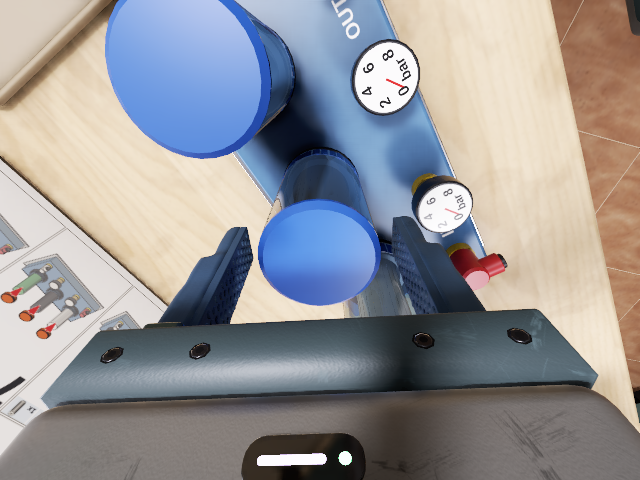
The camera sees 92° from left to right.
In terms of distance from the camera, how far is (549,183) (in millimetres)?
278

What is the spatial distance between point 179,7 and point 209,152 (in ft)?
0.152

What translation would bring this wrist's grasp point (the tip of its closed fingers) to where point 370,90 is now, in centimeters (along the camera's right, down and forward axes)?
(2.8, -8.3, 1.0)

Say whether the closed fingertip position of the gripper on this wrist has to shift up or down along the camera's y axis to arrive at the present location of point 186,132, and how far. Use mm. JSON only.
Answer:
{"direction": "up", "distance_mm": 40}

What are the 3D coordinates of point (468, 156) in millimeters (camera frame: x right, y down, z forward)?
(128, -72, 267)

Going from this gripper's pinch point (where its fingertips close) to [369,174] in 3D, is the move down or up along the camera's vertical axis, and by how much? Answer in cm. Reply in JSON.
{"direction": "up", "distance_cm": 5.0}

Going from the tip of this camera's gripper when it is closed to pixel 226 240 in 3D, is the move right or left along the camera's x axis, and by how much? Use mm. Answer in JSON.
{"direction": "left", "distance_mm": 45}

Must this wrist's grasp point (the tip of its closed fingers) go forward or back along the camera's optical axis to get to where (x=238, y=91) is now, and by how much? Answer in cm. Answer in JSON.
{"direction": "back", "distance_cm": 5.2}

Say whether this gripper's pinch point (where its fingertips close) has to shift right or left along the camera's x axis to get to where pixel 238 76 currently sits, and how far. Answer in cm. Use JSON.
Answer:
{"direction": "left", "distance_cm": 2.9}

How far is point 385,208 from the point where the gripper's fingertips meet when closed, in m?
0.106

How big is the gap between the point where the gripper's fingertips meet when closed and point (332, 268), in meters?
0.022

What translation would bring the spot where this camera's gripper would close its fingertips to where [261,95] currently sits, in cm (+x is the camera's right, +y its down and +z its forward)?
(-2.2, -5.2, -5.1)

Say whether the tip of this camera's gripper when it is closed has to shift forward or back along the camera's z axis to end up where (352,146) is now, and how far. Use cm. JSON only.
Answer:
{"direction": "forward", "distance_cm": 6.5}

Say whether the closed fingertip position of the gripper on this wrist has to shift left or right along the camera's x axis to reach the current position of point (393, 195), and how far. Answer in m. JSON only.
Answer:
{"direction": "right", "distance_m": 0.058}

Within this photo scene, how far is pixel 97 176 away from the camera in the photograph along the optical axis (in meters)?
0.279

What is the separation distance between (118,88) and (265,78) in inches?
2.10

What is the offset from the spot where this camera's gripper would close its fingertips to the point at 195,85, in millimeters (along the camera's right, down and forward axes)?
(-45, -55, -53)

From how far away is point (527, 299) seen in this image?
1.116ft

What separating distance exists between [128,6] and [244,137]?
5.2cm

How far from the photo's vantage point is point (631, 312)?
145.0 cm
